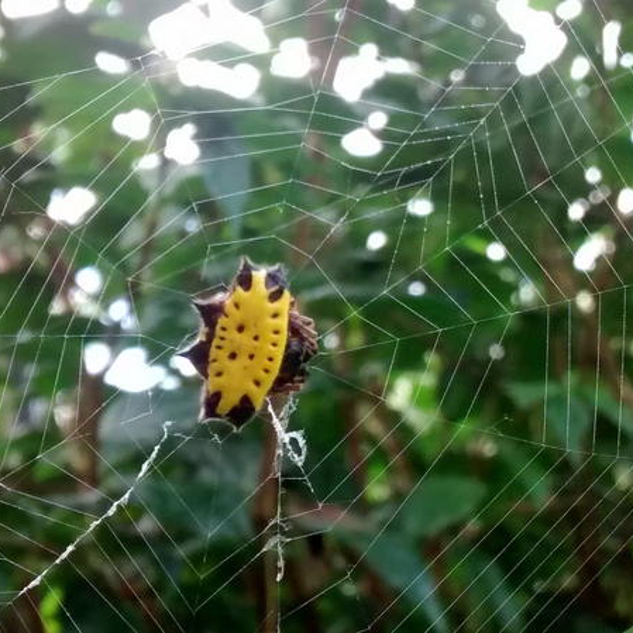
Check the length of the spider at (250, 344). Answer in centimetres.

1.1 cm, roughly.

